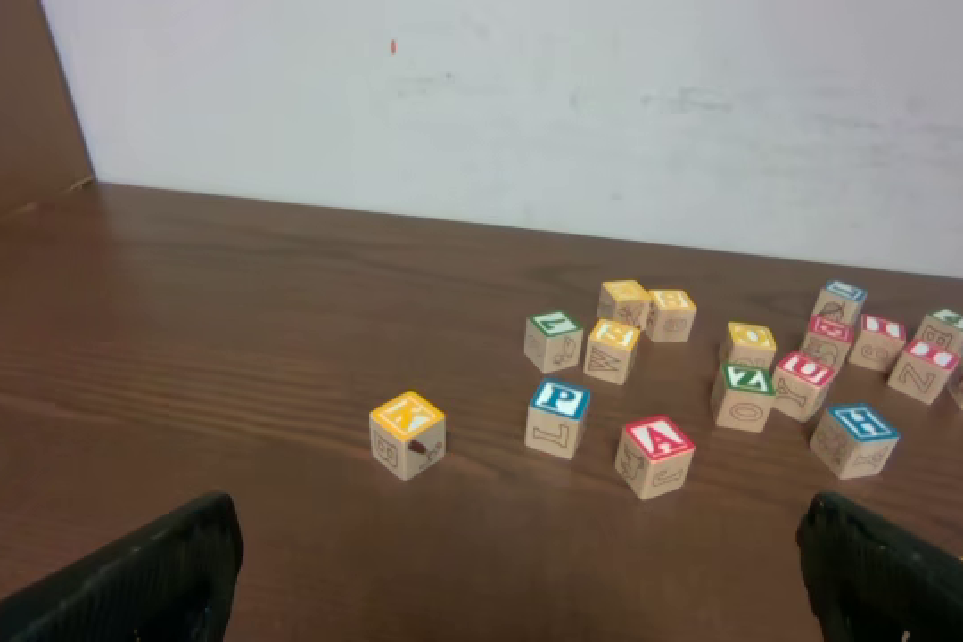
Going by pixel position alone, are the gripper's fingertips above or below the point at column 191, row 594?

The gripper's fingertips appear above the point at column 191, row 594 in the photo.

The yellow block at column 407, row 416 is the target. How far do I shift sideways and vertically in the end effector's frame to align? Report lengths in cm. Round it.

The sideways and vertical offset from the gripper's axis to the yellow block at column 407, row 416 is 6 centimetres to the left and 11 centimetres down.

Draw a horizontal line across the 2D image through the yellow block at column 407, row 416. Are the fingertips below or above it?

The fingertips appear below the yellow block at column 407, row 416 in the 2D image.

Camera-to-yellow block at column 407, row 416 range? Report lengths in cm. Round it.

Looking through the camera, the yellow block at column 407, row 416 is about 31 centimetres away.

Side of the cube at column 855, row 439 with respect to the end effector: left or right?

The lateral correction needed for the cube at column 855, row 439 is to the right.

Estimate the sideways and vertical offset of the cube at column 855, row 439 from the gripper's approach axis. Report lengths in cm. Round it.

To center the cube at column 855, row 439 on the tool axis, the gripper moves 19 centimetres to the right and 13 centimetres down.

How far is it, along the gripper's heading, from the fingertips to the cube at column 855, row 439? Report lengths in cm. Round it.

The cube at column 855, row 439 lies ahead of the gripper tips, along the gripper axis, by 19 centimetres.

